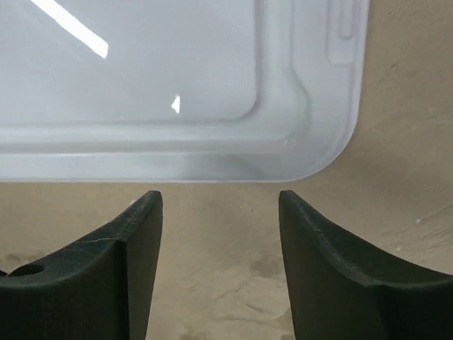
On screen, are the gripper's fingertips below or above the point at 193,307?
In the photo, the gripper's fingertips are above the point at 193,307.
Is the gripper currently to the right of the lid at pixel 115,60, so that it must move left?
yes
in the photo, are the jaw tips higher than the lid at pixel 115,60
No.
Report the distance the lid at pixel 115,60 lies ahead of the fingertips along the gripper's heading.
5.6 cm more.
